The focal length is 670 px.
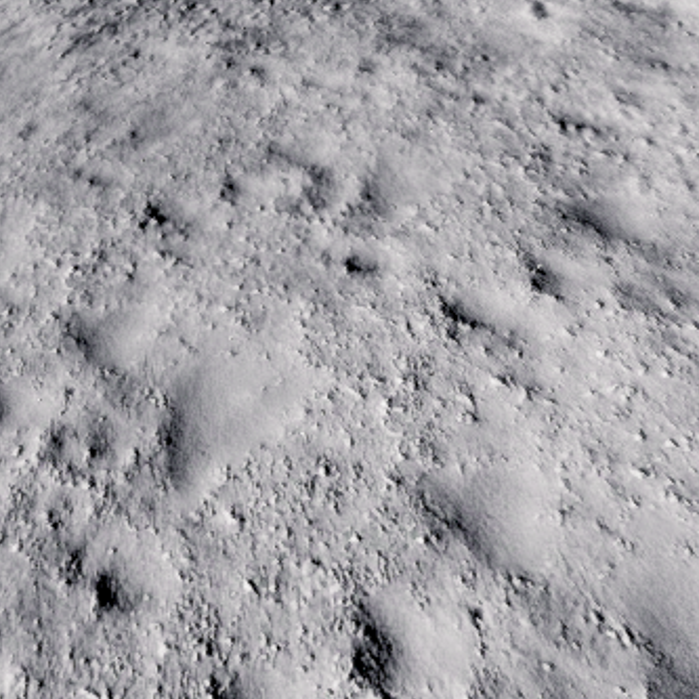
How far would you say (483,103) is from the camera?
9.97m

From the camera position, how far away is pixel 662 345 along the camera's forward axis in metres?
6.80

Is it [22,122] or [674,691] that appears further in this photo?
[22,122]

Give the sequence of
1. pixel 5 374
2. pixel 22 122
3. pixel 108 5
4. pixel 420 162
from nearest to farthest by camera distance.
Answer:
pixel 5 374
pixel 420 162
pixel 22 122
pixel 108 5

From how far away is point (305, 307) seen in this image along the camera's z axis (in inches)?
285

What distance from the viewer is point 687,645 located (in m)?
5.13

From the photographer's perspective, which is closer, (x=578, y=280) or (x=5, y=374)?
(x=5, y=374)

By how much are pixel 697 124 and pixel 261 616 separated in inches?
324

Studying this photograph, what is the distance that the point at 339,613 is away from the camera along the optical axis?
17.2 ft

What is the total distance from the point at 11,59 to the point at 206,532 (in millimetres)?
11449

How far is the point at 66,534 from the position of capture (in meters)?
5.60

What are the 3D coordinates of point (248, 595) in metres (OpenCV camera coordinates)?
(-0.79, 1.80, 5.31)

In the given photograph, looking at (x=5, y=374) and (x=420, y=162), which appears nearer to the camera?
(x=5, y=374)

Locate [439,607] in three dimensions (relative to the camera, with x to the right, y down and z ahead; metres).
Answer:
(0.60, 1.80, 5.28)

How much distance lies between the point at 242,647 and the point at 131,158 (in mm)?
7009

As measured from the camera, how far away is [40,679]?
16.1ft

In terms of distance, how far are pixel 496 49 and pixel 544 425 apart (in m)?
7.69

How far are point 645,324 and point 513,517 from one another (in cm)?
257

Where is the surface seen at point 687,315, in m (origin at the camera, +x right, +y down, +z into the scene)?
(3.24, -0.39, 7.04)

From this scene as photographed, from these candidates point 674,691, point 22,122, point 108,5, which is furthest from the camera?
point 108,5

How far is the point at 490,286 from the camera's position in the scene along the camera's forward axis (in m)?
7.39

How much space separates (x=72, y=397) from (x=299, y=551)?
273 centimetres

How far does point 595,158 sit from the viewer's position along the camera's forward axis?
29.1 feet
